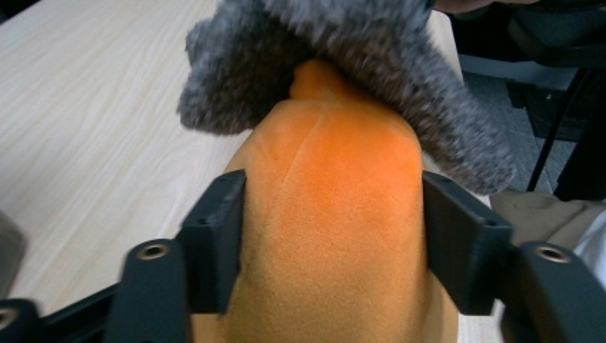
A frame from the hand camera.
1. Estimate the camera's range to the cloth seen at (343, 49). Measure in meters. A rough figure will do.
0.10 metres
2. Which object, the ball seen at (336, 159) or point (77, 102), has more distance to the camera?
point (77, 102)
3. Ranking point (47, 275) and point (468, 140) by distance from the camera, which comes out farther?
point (47, 275)
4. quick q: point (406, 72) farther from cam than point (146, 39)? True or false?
false
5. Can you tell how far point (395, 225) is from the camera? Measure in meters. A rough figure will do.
0.08 metres
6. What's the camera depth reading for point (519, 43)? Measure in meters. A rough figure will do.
0.29 metres
